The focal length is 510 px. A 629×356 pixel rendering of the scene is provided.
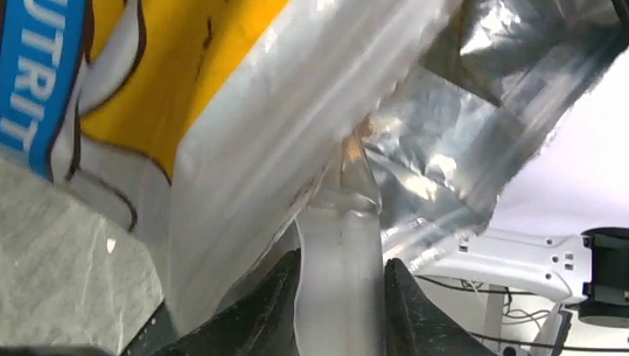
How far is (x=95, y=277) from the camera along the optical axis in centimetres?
33.8

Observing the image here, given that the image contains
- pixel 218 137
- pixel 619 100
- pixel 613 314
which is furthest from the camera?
pixel 619 100

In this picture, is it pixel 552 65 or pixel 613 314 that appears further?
pixel 613 314

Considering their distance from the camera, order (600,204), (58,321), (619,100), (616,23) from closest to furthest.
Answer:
(616,23)
(58,321)
(619,100)
(600,204)

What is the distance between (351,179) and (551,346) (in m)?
0.650

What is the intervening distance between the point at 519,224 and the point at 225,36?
75.9cm

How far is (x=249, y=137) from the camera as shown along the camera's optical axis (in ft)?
0.416

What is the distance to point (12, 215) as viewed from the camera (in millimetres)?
282

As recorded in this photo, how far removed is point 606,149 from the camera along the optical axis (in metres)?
0.679

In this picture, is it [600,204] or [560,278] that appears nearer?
[560,278]

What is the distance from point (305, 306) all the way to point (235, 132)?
4.6 cm

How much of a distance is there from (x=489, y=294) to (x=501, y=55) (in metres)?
0.768

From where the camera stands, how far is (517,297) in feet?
2.798

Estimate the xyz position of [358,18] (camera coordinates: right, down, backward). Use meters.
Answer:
(0.010, -0.036, -0.116)

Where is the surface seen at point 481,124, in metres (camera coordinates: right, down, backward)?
(0.066, -0.021, -0.195)

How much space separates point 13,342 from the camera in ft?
0.931

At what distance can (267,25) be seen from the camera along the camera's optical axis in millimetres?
116

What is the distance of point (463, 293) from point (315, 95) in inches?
33.37

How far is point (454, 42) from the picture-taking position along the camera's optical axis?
0.190 meters

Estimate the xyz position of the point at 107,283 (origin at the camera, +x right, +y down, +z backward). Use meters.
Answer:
(-0.137, 0.071, -0.348)

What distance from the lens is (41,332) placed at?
0.985ft

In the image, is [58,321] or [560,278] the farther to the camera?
[560,278]

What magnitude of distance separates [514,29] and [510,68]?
1.4cm
